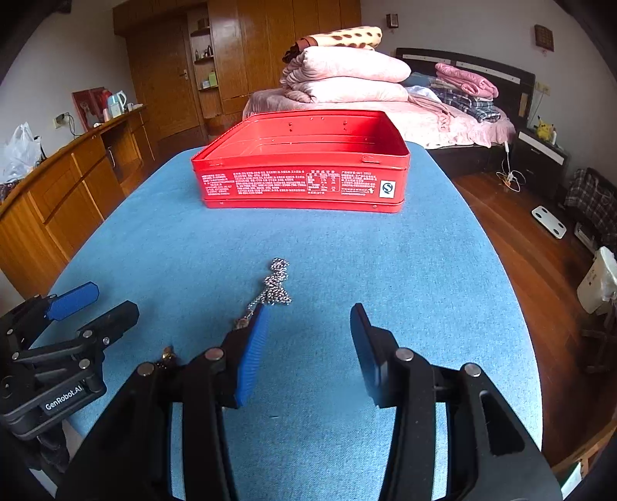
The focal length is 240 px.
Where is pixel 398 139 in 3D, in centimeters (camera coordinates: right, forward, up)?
(10.7, 24.9, 13.7)

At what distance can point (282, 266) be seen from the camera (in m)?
0.20

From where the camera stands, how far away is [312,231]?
0.23 m

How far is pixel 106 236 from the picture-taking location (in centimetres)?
26.7

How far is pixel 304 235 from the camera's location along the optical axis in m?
0.23

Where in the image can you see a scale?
(550,222)

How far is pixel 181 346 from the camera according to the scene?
15.0 cm

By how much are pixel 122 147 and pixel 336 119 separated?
1882 millimetres

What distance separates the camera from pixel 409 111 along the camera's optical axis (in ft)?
3.19

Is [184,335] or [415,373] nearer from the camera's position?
[415,373]

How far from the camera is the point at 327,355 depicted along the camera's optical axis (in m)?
0.14

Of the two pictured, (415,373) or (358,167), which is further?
(358,167)

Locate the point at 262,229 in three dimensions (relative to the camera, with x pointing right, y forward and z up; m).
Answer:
(-0.048, 0.240, 0.024)

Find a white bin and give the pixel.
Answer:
(600,281)

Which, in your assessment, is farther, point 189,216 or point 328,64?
point 328,64

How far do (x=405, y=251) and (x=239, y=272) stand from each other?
0.15 m

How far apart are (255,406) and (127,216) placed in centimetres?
35.3

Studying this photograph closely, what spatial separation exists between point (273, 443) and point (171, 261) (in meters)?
0.20

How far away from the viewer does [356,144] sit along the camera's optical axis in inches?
15.79
